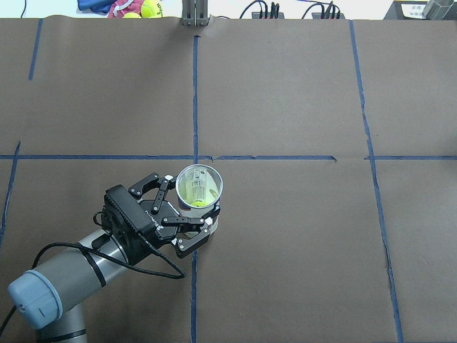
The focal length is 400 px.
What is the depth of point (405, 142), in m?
0.914
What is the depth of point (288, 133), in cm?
92.3
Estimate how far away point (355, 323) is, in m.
0.773
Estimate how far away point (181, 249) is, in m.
0.604
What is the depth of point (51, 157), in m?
0.893
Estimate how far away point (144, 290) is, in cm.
79.3
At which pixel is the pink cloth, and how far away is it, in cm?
(120, 8), 115.8 cm
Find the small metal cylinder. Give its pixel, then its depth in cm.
(436, 9), 107.2 cm
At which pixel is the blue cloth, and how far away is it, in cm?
(98, 7), 117.7 cm
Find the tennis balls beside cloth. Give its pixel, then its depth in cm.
(149, 8), 111.3 cm
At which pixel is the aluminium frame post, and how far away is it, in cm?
(194, 12), 99.2 cm
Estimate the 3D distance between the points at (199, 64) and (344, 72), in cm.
35.8
